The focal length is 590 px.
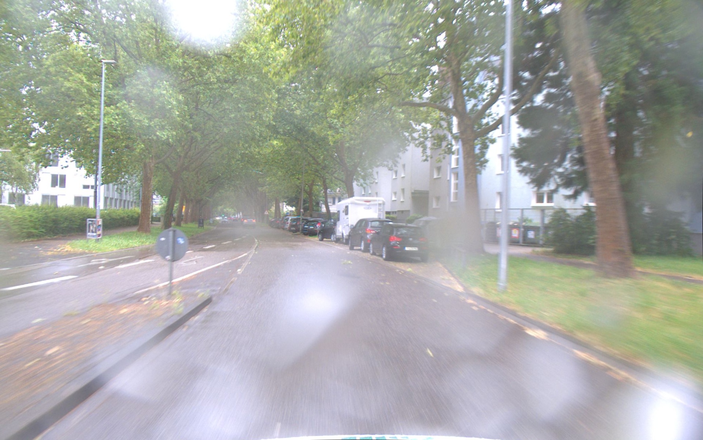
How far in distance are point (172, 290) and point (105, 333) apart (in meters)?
4.20

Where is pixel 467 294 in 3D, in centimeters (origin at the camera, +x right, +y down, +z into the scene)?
(228, 153, 1220)

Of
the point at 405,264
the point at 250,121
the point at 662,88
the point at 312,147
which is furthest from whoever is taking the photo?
the point at 312,147

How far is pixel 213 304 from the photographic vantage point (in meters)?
10.6

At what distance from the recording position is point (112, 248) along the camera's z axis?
26.0 m

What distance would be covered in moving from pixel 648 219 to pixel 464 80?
920 centimetres

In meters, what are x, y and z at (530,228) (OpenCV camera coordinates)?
(11.16, 0.75, 38.07)

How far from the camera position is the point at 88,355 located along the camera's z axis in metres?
5.81

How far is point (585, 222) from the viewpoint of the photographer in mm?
23511

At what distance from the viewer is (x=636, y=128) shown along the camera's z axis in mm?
23260

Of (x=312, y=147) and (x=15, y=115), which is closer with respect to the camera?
(x=15, y=115)

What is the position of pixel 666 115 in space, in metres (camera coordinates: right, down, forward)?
(11.24, -3.49, 21.50)

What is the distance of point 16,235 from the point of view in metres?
29.3

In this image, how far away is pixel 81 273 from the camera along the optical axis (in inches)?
579

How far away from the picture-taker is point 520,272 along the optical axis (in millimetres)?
15340

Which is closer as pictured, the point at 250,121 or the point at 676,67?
the point at 676,67

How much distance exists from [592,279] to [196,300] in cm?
852

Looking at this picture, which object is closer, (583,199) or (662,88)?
(662,88)

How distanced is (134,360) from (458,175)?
44216 mm

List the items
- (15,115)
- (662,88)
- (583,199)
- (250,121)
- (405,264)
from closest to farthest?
(405,264), (662,88), (15,115), (583,199), (250,121)

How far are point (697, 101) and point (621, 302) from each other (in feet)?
55.7

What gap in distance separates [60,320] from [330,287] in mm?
6142

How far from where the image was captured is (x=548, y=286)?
12.2 metres
